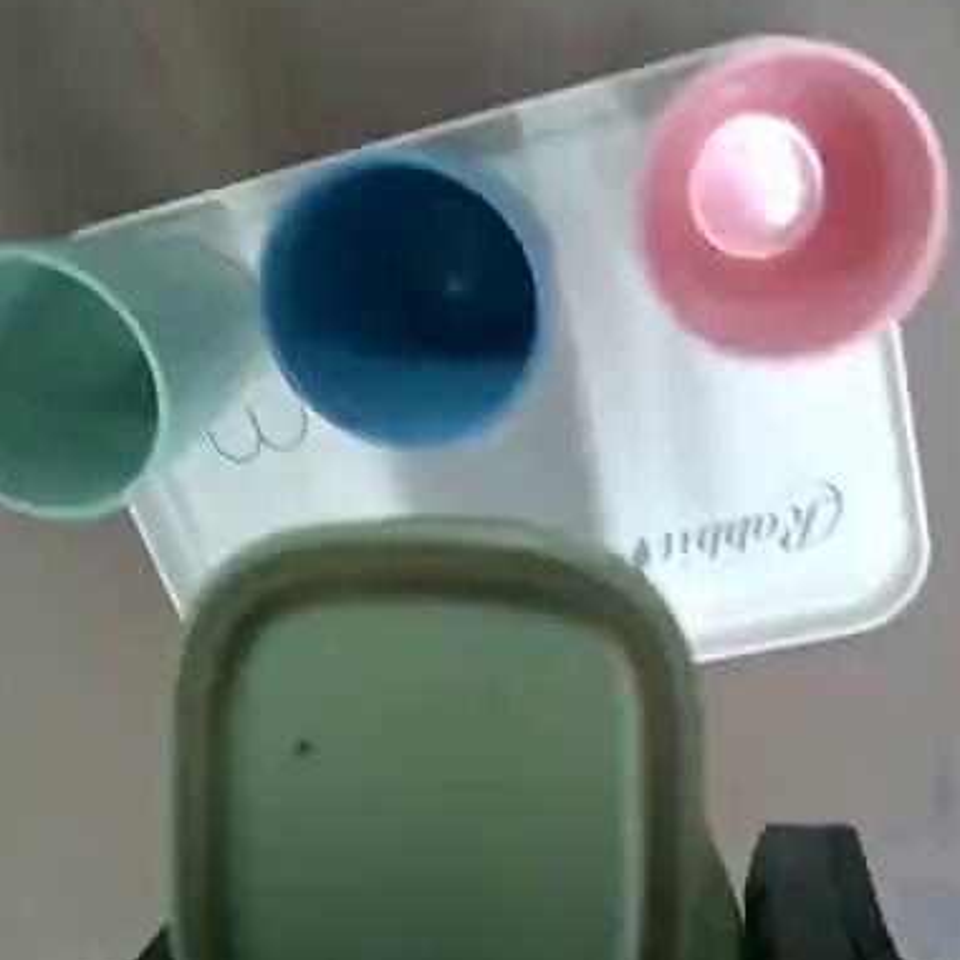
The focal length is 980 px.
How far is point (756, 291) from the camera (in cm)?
31.7
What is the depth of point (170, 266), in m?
0.30
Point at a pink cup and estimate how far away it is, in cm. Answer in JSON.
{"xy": [792, 190], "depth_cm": 33.5}
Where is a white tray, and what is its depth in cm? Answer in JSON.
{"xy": [797, 546], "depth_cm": 39.0}
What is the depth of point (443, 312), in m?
0.35
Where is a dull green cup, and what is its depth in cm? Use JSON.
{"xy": [34, 380], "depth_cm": 31.9}
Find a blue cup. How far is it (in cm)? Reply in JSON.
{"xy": [400, 299], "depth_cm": 34.3}
